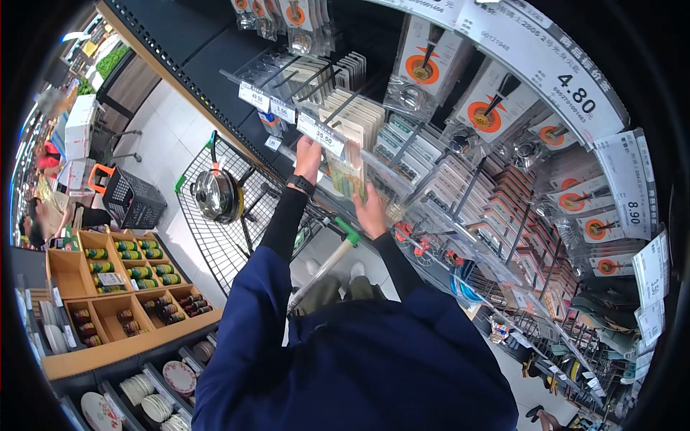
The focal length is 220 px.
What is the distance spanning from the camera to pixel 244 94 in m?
0.369

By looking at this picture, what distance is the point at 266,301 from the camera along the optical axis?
0.357m

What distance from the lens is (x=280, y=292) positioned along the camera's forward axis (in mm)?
391

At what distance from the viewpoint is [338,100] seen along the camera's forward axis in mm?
387

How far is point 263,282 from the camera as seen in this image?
369mm

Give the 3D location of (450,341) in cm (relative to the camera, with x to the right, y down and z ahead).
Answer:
(16.9, 19.8, 31.2)

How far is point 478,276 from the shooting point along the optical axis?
89.0 cm

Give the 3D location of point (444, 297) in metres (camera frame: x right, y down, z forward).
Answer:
(0.194, 0.150, 0.411)

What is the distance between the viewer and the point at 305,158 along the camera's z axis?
42.8cm

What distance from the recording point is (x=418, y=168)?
15.14 inches

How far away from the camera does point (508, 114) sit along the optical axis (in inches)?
6.78
